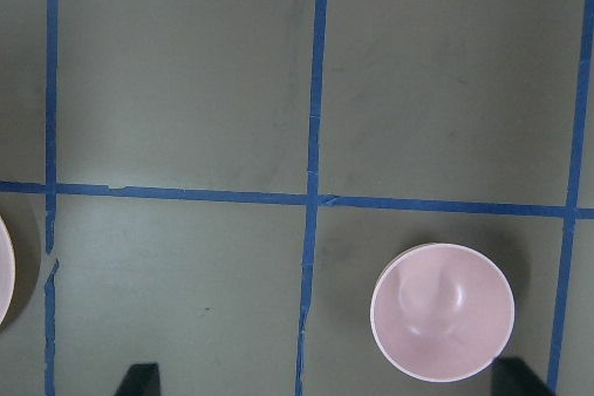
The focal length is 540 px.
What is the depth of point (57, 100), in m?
0.499
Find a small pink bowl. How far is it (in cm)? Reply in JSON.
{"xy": [442, 304], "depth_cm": 50.8}
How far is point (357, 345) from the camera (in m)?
0.519
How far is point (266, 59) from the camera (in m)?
0.489
